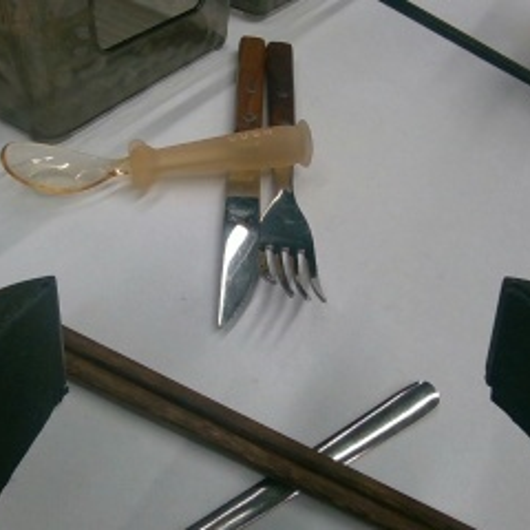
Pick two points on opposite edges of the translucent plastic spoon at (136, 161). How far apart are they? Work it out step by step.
Physical size ~ 12.8 cm
Edges: (8, 171), (312, 148)
Size in pixels = sqrt((312 - 8)**2 + (171 - 148)**2) = 305 px
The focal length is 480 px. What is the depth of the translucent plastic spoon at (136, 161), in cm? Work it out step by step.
Depth = focal length * physical size / size in pixels = 480 * 12.8 / 305 = 20.1 cm
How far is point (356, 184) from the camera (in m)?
0.228
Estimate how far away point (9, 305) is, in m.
0.078
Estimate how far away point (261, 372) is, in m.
0.158
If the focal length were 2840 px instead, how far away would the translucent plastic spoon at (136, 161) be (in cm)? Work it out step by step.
Depth = focal length * physical size / size in pixels = 2840 * 12.8 / 305 = 119.2 cm
